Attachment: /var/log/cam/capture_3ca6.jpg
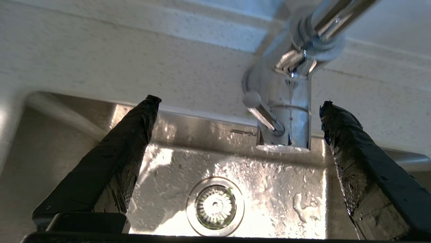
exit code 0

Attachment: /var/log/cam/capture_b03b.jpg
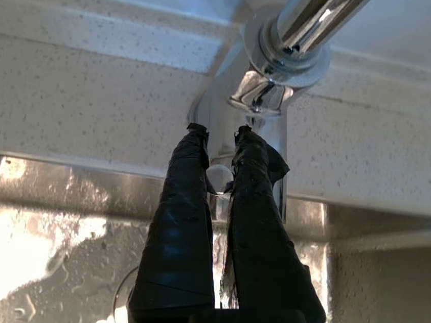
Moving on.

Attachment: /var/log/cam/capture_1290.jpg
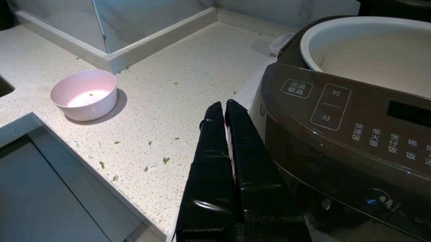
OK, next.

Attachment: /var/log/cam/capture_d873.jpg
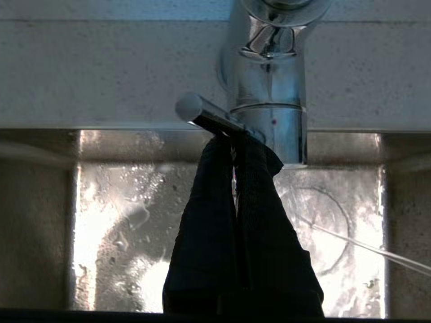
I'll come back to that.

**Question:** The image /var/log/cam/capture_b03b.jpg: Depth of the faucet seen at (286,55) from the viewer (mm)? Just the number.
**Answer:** 165

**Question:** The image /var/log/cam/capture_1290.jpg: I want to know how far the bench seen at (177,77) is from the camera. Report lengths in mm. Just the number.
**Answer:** 555

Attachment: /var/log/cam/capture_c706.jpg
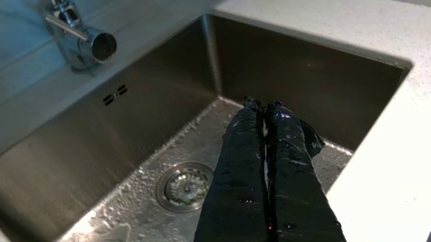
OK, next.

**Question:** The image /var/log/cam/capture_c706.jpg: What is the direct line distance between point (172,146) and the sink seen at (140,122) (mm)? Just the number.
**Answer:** 100

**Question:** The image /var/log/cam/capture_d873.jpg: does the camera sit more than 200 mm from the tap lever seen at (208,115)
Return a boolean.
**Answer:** false

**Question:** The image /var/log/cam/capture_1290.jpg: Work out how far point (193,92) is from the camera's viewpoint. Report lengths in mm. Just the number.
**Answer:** 514

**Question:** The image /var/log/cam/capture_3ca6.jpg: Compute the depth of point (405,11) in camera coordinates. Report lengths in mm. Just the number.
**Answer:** 201

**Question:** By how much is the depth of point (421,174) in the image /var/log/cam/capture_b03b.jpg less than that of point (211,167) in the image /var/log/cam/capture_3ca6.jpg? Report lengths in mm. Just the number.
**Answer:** 139

